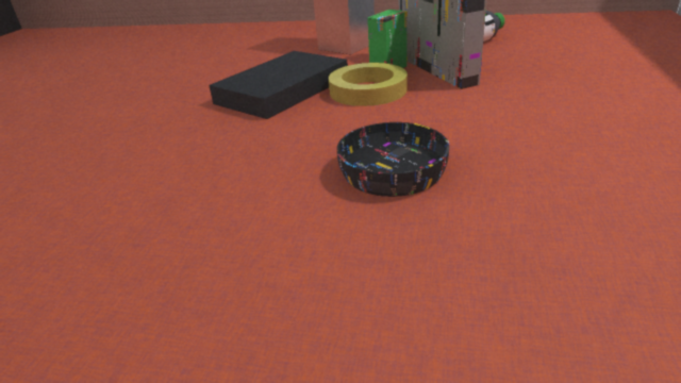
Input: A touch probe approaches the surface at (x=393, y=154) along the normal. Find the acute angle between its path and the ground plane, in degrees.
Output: 90
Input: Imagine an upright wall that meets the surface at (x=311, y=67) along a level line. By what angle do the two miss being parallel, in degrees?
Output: 90
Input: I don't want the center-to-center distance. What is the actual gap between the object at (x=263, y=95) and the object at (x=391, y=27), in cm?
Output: 3.6
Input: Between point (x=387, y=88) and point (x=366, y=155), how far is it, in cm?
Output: 16.7
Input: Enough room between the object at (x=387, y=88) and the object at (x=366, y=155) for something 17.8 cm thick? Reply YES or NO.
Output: NO
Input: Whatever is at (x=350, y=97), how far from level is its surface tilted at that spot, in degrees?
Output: 90
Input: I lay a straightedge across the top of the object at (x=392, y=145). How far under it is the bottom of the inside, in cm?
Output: 2.2
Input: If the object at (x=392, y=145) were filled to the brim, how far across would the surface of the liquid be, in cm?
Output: 11.0
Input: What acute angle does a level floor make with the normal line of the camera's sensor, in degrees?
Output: 32
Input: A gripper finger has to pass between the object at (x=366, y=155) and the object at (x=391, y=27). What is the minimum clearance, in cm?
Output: 23.2
